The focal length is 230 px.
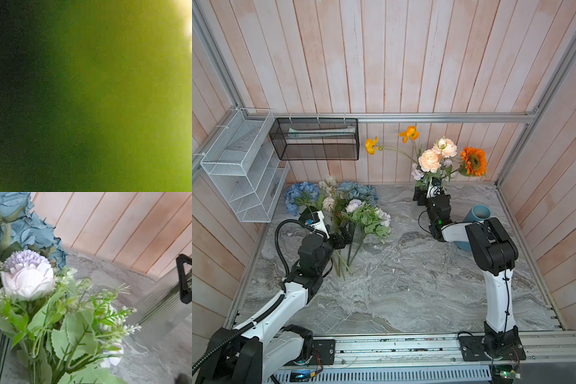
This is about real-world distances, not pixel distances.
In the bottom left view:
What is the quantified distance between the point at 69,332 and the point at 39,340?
0.034 meters

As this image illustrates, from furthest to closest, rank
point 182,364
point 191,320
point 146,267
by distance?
point 146,267 > point 191,320 > point 182,364

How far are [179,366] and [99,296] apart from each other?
0.334m

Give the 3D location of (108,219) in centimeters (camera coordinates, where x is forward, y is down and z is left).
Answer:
(59.3, -16.4, -2.9)

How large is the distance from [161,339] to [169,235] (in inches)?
11.27

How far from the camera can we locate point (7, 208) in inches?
11.31

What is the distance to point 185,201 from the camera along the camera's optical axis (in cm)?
62.6

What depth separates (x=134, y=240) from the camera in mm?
668

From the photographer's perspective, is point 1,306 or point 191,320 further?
point 191,320

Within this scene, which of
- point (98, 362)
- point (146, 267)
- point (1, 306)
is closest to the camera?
point (1, 306)

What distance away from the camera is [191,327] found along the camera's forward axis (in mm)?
675

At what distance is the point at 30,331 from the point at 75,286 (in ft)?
0.250

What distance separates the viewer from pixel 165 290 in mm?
465

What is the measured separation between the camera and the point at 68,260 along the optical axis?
52.8 centimetres

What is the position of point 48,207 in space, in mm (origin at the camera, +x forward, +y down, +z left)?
(516, -174, 112)

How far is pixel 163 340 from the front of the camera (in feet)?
1.830

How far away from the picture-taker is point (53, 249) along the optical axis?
1.295ft

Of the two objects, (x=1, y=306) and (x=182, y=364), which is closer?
(x=1, y=306)

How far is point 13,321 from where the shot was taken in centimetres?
19.5

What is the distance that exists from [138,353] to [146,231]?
12.63 inches

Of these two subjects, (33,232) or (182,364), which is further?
(182,364)

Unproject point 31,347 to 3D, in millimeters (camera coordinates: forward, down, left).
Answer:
(243, 56, 68)

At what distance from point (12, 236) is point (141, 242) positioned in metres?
0.452
